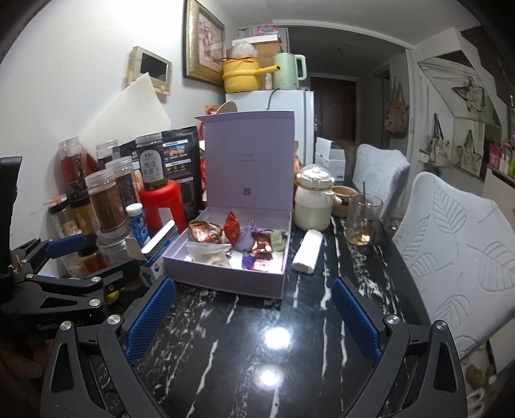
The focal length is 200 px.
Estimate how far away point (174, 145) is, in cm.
45.3
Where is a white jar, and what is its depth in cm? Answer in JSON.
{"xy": [315, 198], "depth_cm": 43.3}
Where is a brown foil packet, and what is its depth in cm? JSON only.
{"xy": [202, 231], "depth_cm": 40.5}
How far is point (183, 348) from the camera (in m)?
0.23
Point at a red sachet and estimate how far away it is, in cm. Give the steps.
Position in the image: (231, 227)
Opposite edges: (227, 217), (237, 240)
Apparent size = sqrt((237 - 227)^2 + (240 - 217)^2) = 25 px
Actual size: about 5.5 cm
Distance from the camera = focal length * actual size / apparent size = 200 * 5.5 / 25 = 44.0 cm
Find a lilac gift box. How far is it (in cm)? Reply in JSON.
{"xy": [249, 147], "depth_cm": 43.7}
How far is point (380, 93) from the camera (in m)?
2.11
